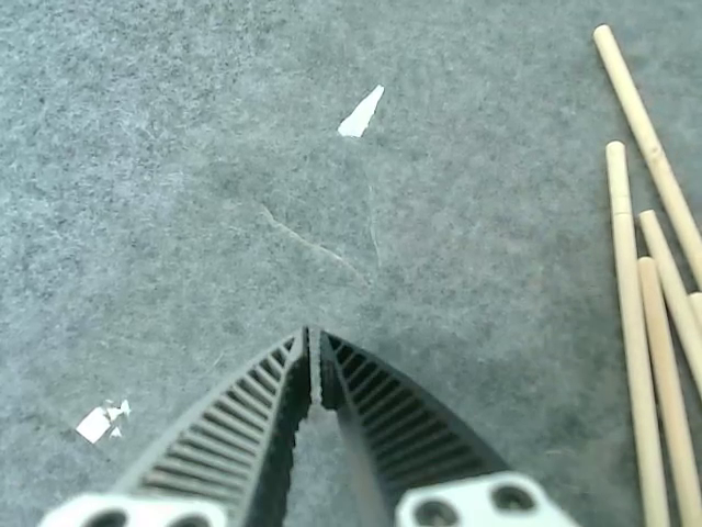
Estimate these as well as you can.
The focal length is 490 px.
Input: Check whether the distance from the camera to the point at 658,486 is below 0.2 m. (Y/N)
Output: Y
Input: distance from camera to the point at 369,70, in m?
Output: approx. 0.181 m
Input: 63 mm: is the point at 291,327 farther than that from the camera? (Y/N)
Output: Y
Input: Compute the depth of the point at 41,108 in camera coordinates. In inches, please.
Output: approx. 7.1 in
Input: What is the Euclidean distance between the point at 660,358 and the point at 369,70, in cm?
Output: approx. 13.4 cm
